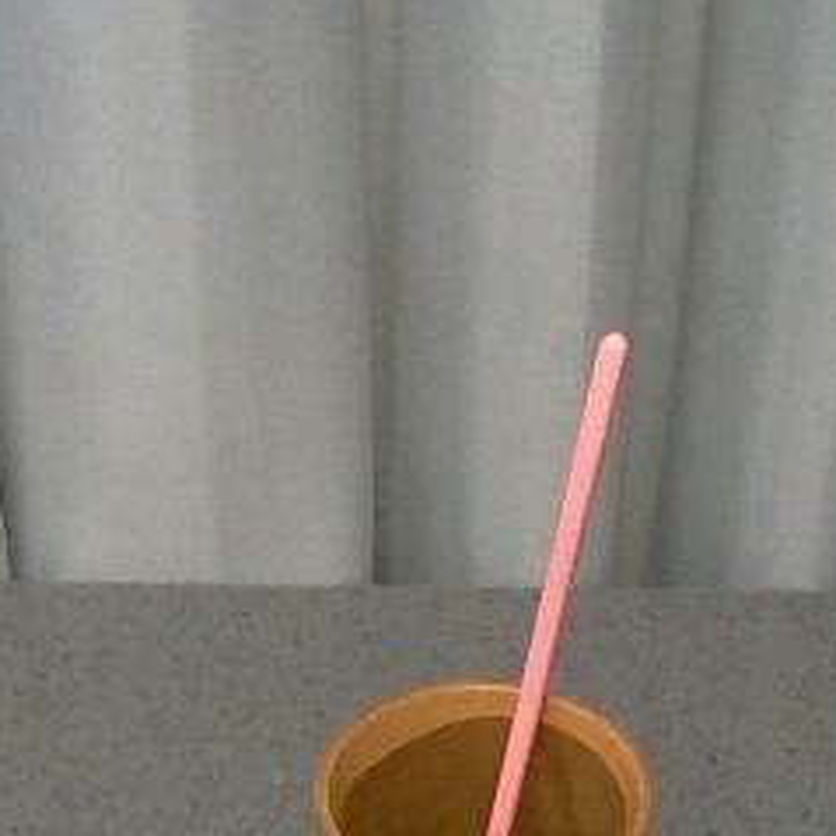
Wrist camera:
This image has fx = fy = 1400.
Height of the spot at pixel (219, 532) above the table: 29 mm
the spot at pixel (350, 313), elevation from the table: 129 mm
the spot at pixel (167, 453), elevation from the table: 66 mm
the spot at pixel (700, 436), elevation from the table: 56 mm
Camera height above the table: 354 mm
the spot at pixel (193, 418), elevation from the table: 87 mm
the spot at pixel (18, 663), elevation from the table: 0 mm
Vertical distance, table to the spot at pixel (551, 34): 246 mm
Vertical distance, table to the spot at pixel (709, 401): 74 mm
